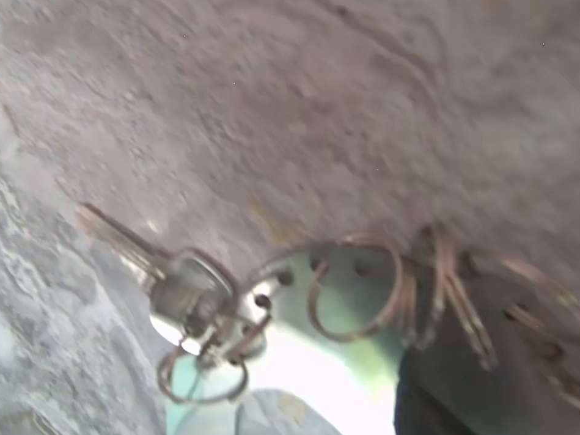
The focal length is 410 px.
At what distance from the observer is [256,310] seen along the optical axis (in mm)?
112

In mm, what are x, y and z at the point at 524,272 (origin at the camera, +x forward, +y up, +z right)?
(98, -10, 45)

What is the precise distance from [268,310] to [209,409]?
1.57 inches

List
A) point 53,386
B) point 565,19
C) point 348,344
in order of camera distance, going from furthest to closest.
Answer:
1. point 53,386
2. point 348,344
3. point 565,19

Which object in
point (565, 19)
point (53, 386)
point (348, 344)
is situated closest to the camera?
point (565, 19)

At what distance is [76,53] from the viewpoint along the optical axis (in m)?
0.099

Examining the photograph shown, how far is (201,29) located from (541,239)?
8.1 cm

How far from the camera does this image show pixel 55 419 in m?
0.145

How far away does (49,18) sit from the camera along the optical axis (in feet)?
0.320

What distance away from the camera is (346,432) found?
0.117 m

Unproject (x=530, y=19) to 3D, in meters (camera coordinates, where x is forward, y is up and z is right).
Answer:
(0.083, 0.034, 0.042)

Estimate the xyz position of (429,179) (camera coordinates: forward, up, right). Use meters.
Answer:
(0.095, 0.008, 0.028)

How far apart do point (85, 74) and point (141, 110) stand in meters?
0.019

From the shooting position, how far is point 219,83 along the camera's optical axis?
0.314 ft

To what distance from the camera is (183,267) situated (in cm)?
11.4

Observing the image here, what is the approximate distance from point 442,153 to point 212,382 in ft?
0.276

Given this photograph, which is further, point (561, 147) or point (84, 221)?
point (84, 221)

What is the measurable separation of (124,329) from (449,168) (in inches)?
3.88

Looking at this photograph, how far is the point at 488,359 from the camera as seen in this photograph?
101 mm

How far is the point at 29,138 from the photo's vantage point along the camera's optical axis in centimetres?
11.0

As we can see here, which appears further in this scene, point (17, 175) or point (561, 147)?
point (17, 175)

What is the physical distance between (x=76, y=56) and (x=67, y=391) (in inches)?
4.33
